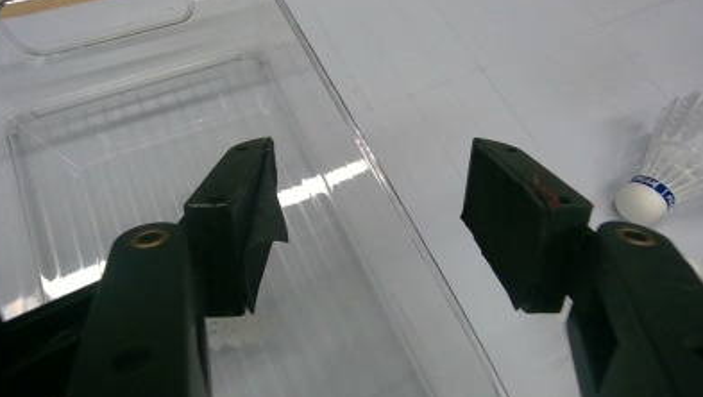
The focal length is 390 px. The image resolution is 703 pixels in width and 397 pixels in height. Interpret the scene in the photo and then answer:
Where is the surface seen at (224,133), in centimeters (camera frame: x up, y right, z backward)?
(4.0, -7.7, -23.4)

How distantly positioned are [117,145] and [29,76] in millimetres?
76

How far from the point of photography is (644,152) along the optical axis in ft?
0.862

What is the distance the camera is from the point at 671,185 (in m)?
0.221

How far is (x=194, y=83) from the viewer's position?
24.6cm

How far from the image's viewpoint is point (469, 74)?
0.894ft

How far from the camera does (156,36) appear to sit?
0.257 m

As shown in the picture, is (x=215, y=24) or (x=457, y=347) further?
(x=215, y=24)

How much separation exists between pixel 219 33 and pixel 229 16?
1.6cm

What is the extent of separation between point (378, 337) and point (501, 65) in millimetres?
208

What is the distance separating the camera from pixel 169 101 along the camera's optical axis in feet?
0.784

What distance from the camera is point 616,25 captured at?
307 mm

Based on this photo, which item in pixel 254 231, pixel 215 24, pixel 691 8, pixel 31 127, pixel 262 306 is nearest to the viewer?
pixel 254 231

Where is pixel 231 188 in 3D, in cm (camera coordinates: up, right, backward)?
(0.2, -2.5, -8.2)

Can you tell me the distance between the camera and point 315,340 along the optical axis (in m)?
0.196

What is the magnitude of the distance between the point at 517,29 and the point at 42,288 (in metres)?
0.346

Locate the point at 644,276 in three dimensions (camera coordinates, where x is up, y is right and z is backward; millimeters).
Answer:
(-13, 49, -64)

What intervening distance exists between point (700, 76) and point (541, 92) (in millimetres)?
138

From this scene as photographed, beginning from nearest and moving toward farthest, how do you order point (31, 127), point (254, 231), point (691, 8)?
point (254, 231) → point (31, 127) → point (691, 8)

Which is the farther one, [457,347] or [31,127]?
[31,127]

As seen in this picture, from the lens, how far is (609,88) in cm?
28.1

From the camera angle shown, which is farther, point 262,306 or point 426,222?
point 426,222

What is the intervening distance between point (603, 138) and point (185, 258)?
285mm
